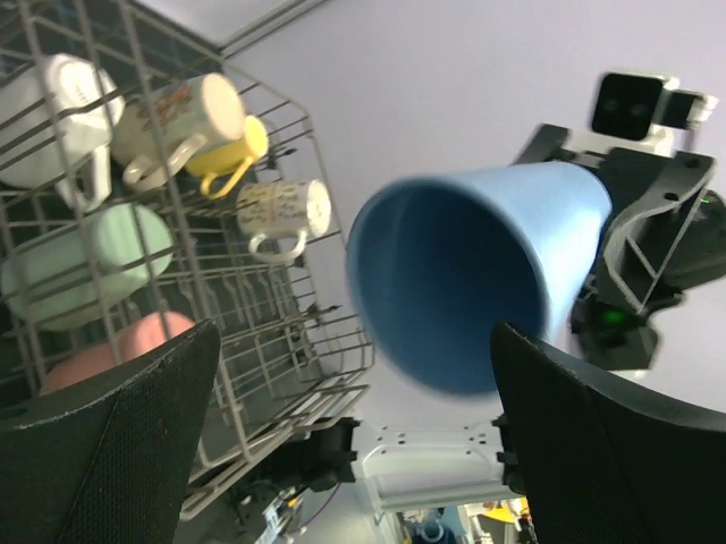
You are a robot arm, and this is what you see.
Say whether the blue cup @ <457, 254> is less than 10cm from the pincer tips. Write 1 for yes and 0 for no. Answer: 1
